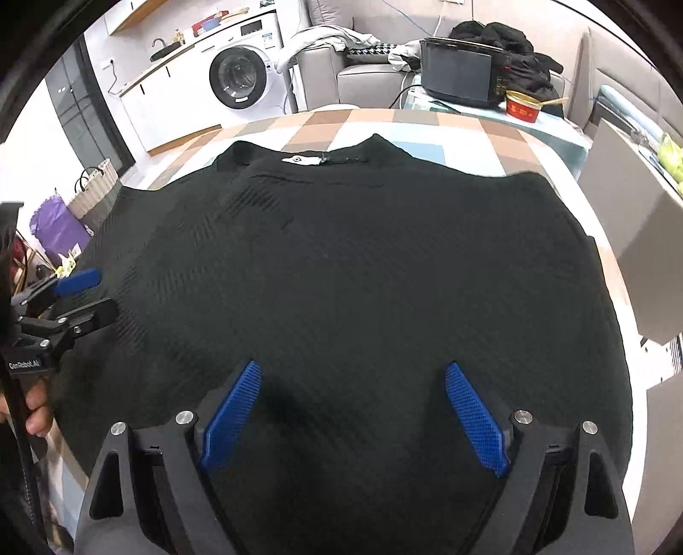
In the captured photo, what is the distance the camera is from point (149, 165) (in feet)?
6.048

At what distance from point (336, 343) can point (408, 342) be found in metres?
0.037

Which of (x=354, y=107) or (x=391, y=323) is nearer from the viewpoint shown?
(x=391, y=323)

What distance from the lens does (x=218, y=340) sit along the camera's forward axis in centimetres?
14.0

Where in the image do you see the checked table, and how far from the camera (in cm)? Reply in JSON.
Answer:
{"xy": [384, 122], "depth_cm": 32.0}

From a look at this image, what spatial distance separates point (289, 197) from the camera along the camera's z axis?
20.0cm

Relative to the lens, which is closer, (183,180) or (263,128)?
(183,180)

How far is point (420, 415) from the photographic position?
0.109 meters

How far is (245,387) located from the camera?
0.315 ft

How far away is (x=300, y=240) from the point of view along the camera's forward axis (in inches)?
6.79

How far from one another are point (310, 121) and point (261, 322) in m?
0.358

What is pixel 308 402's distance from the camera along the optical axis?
11.8 centimetres

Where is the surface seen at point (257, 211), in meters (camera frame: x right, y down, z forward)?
(-0.077, -0.068, 0.197)

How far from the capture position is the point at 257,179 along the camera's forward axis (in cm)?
22.1

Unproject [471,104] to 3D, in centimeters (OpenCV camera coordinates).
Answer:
(37.7, -59.7, 59.9)

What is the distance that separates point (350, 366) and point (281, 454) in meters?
0.056

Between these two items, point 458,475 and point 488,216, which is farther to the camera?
point 488,216

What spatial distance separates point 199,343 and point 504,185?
0.255 m
